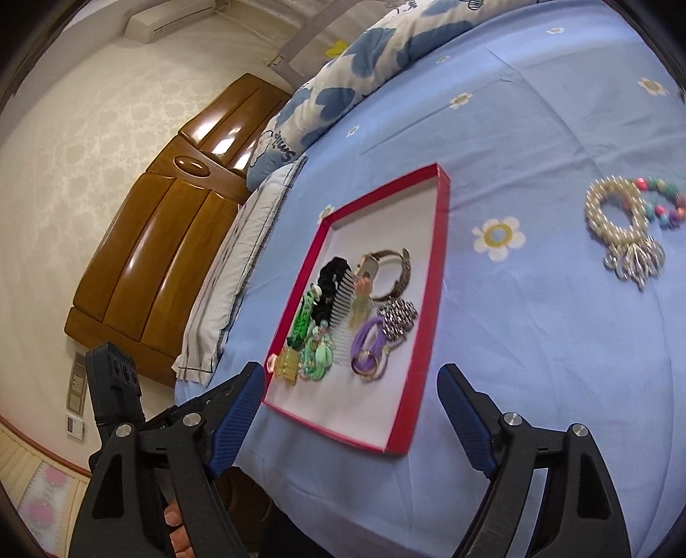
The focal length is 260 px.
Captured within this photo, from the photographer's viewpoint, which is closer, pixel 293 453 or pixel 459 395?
pixel 459 395

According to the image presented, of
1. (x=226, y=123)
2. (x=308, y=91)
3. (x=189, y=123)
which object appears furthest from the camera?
(x=226, y=123)

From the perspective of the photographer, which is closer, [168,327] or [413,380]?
[413,380]

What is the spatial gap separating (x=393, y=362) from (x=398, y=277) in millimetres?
88

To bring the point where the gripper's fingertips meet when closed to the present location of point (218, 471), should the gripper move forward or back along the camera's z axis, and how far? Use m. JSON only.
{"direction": "back", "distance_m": 0.070}

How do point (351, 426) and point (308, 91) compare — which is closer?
point (351, 426)

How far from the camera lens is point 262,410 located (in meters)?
0.317

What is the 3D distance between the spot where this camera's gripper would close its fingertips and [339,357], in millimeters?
138

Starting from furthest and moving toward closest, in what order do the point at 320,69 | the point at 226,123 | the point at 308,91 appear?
1. the point at 320,69
2. the point at 226,123
3. the point at 308,91

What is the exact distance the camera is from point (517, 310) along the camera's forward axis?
0.503 ft

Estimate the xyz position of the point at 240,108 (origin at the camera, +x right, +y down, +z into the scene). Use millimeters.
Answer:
(-617, -1066, 1139)

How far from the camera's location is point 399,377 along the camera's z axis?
0.657 feet

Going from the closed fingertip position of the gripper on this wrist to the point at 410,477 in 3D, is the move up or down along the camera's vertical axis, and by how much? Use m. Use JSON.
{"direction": "down", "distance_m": 0.088}

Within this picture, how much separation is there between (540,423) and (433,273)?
0.138 metres

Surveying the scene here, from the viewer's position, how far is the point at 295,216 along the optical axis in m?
0.594

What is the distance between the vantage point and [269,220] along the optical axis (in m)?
0.713

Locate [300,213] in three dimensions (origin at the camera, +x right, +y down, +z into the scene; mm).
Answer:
(-112, -188, 582)

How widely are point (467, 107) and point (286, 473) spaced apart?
533mm

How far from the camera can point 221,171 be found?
1.038m

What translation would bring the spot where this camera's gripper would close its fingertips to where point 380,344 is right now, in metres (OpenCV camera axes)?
(0.025, 0.005, 0.086)

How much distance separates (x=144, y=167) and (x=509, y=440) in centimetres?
145.1

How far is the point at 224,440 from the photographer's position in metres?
0.069

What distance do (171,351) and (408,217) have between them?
3.097ft

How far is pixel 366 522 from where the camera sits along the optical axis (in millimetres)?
144

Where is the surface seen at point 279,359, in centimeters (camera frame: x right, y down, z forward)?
(-8.1, 7.5, 29.9)

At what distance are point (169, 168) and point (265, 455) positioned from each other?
3.969ft

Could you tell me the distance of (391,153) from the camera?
1.289 feet
